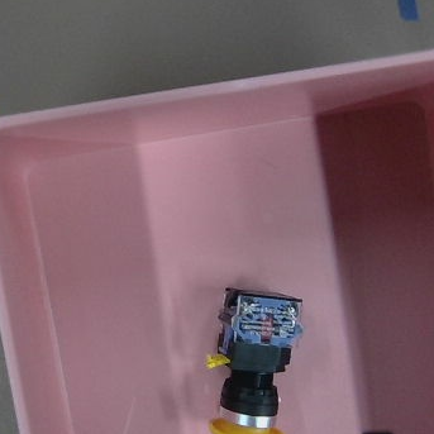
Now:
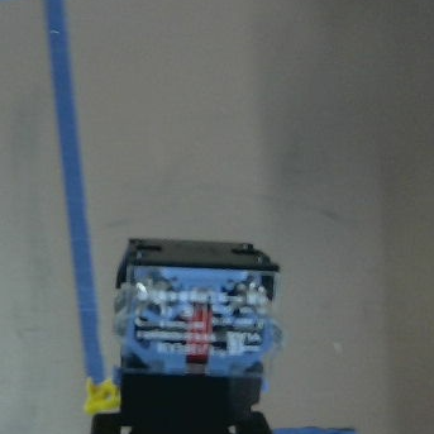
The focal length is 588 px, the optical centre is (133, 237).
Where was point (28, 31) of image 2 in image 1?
out of view
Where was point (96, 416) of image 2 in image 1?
on the gripper
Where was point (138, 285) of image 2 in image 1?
moved
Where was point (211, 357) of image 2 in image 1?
moved
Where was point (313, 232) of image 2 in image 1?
out of view
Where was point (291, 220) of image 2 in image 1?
out of view
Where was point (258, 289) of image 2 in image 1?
out of view
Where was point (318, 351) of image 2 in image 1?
out of view
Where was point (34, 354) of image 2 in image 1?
out of view
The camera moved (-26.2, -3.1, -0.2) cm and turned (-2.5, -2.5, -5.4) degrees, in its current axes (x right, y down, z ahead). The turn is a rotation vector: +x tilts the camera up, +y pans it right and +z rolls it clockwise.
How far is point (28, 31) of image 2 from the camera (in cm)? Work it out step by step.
In image 1: out of view, so can't triangulate
Depth ≈ 28.5 cm
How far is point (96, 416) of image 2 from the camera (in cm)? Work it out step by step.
In image 1: it moves with the camera, so can't triangulate
Depth ≈ 15.5 cm
